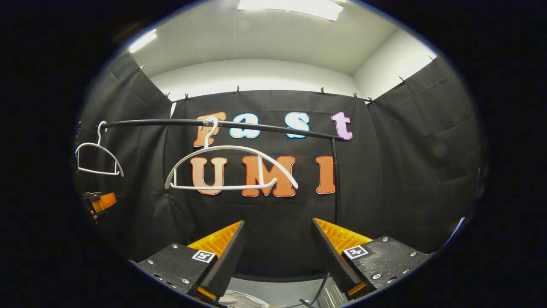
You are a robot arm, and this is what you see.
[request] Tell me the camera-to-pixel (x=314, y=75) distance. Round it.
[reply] 168 centimetres.
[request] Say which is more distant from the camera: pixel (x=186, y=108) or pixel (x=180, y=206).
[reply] Pixel (x=186, y=108).
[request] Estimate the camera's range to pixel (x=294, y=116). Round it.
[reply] 99 centimetres.
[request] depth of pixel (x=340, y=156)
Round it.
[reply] 93 centimetres.
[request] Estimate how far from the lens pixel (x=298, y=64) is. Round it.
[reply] 169 centimetres.
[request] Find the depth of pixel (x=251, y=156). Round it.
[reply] 96 centimetres.
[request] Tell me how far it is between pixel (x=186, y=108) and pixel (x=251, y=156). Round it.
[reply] 84 centimetres.
